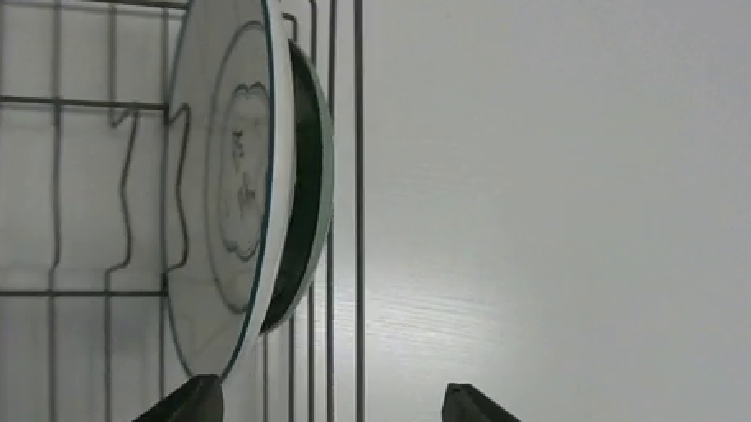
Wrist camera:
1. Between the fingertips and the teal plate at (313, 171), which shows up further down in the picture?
The fingertips.
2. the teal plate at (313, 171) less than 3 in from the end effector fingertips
No.
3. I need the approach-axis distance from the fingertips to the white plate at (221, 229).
6 in.
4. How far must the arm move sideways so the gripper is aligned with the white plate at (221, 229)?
2 in to the left.
